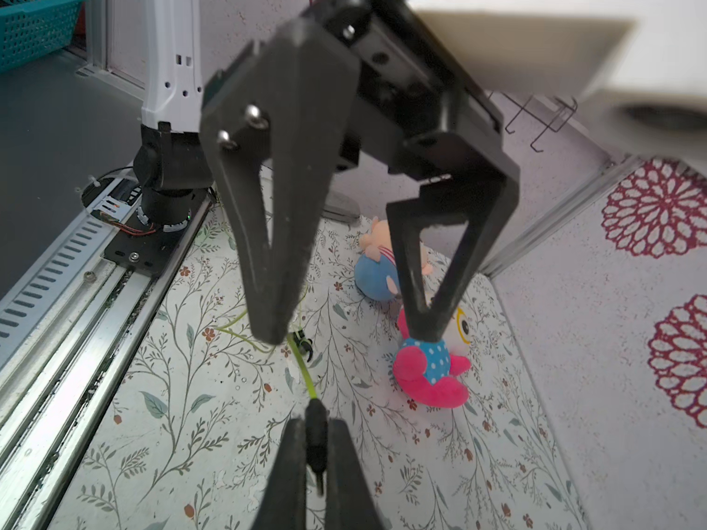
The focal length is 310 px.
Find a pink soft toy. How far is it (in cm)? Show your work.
Position in the image: (428, 366)
Endpoints: (405, 391), (444, 341)
Apparent span = √((444 − 405)² + (391 − 341)²) = 63 px
Real span ≈ 9.7 cm
Depth = focal length × real span ÷ apparent span = 310 × 9.7 ÷ 63 = 47.7 cm
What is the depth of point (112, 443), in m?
0.292
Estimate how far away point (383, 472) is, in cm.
39.4
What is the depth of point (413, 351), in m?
0.451
